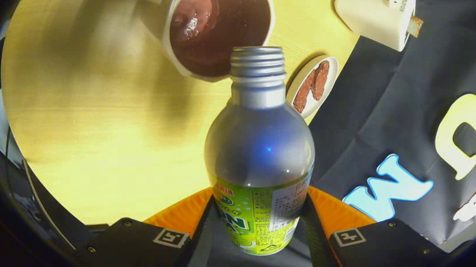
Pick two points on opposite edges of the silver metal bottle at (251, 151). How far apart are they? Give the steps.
True size ≈ 5.8 cm
Opposite edges: (204, 151), (313, 151)
Size in pixels = 313 − 204 = 109 px
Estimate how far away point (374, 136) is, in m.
0.63
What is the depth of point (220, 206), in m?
0.11
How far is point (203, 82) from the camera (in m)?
0.26
